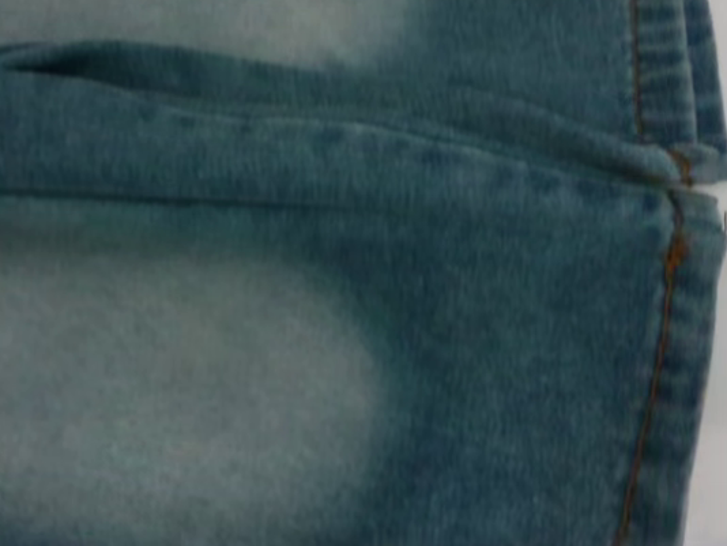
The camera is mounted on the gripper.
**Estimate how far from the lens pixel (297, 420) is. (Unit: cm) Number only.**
22.6

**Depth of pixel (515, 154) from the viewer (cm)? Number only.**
24.6

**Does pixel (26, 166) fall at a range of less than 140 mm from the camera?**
Nope

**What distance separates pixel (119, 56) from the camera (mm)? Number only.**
258

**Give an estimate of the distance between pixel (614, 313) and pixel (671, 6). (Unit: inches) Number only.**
4.1

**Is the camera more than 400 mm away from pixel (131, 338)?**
Nope

